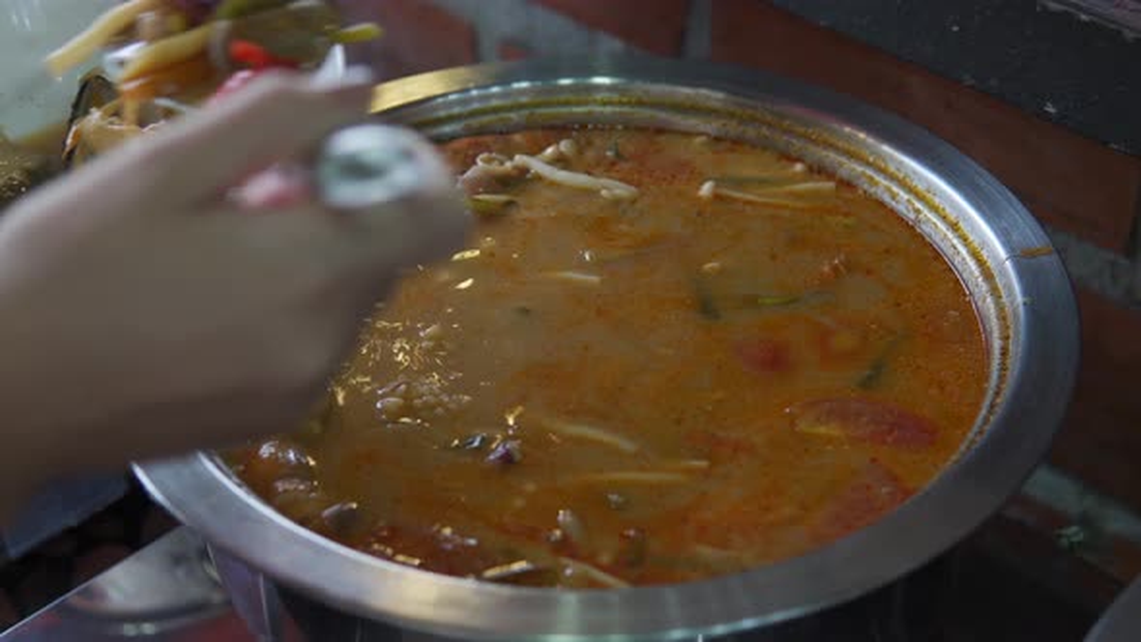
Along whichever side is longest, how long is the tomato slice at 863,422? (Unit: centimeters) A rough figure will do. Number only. 5
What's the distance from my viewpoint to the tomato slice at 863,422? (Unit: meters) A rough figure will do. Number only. 0.69
